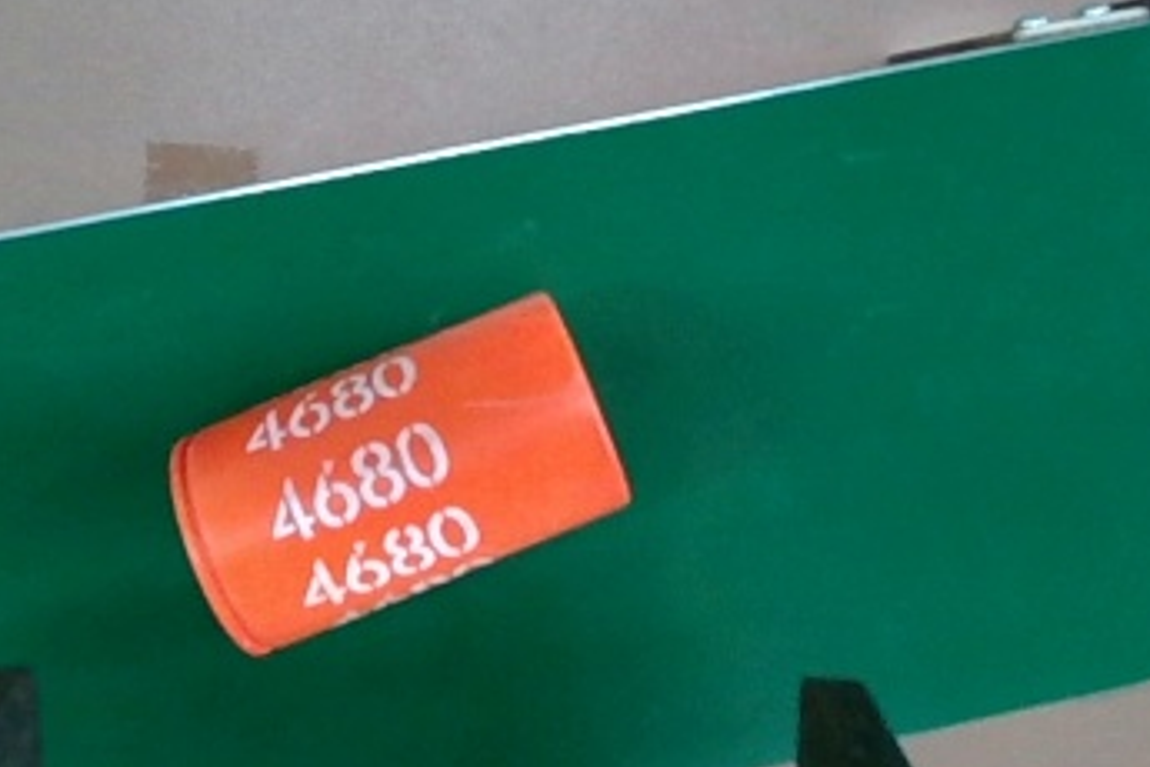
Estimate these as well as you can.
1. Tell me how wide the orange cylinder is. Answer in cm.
about 4.0 cm
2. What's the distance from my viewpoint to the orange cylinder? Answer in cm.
about 21.8 cm
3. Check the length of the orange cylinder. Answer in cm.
about 7.4 cm
